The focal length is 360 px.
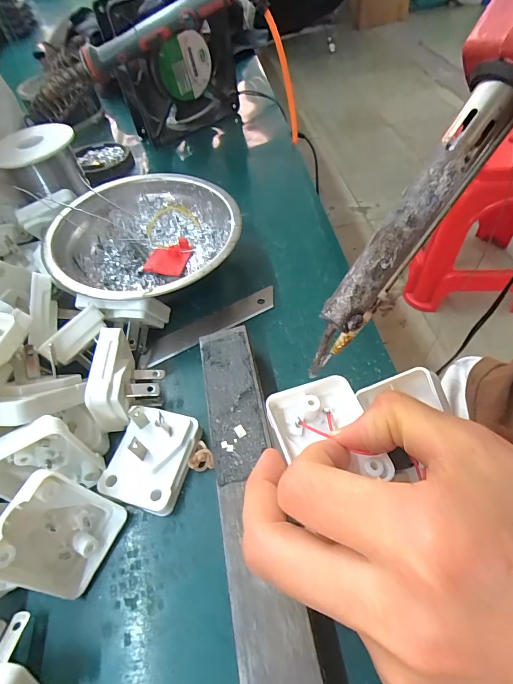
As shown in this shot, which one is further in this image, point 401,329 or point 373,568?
point 401,329

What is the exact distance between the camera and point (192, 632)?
0.145m

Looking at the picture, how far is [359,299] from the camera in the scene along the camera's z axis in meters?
0.122

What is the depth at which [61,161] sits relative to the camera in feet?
0.982

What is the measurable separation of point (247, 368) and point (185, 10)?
12.46 inches

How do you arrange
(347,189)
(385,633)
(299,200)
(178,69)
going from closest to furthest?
(385,633), (299,200), (178,69), (347,189)

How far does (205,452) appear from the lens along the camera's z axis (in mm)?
180

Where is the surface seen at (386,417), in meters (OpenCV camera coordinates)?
(0.047, 0.027, 0.130)

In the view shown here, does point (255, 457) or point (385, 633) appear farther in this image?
point (255, 457)

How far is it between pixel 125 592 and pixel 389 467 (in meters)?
0.124

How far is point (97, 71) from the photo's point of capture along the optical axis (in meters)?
0.330

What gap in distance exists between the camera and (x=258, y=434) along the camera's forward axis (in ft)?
0.551

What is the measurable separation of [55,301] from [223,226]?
0.124 m

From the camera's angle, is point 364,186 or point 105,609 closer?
point 105,609

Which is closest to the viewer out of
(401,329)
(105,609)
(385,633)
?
(385,633)

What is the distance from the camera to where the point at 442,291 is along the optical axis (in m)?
1.060

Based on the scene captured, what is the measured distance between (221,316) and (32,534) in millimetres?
153

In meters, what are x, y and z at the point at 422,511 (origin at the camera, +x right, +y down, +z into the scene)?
(0.040, 0.041, 0.088)

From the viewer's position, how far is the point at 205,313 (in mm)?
248

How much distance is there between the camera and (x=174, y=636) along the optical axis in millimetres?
145

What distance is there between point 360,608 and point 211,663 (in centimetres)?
8.6

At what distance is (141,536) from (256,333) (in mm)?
128

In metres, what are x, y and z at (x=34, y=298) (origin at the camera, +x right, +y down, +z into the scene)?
(-0.129, -0.026, 0.211)
